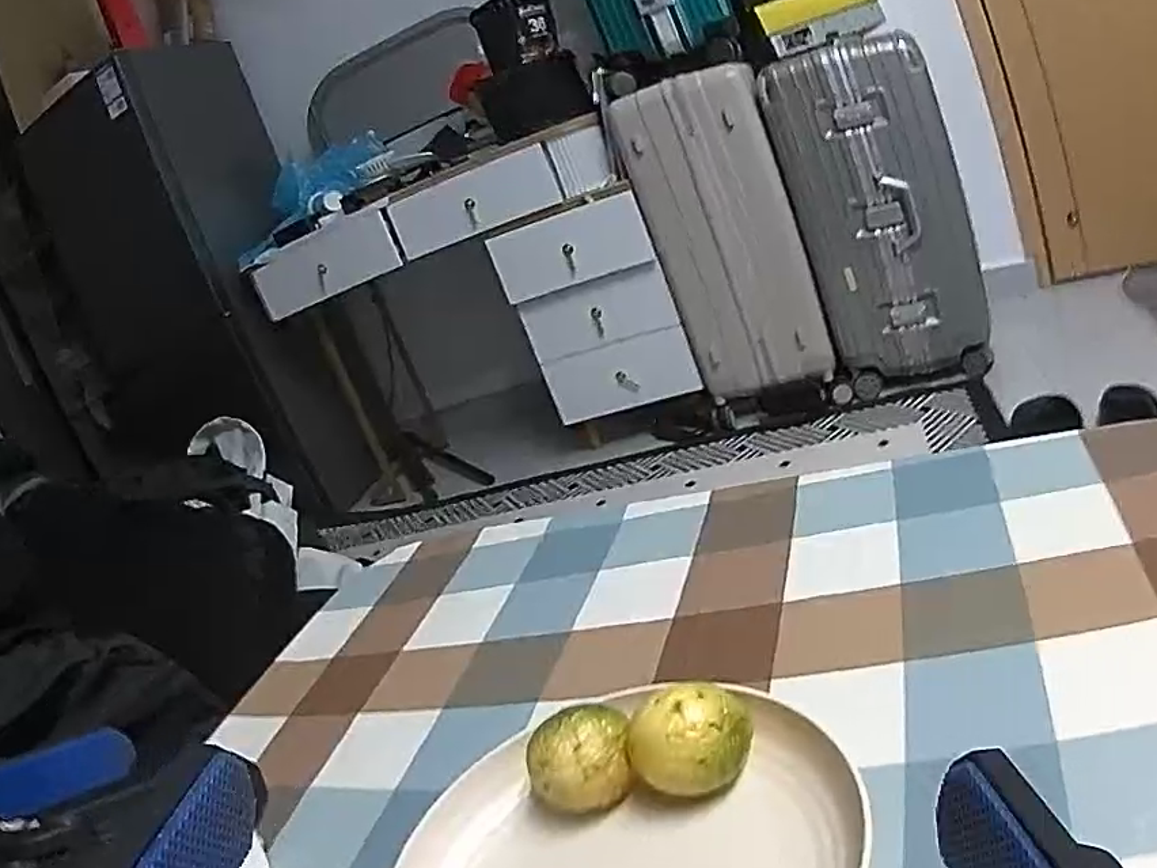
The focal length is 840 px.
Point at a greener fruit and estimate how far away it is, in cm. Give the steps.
Pixel: (689, 738)
Opposite edges: (628, 739), (751, 739)
Size in the image = 751 - 628 = 123 px
Physical size ≈ 4.9 cm
Depth = focal length * physical size / size in the image = 840 * 4.9 / 123 = 33.5 cm
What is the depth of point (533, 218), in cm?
169.1
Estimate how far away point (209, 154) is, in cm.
189.9
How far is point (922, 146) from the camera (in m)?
1.388
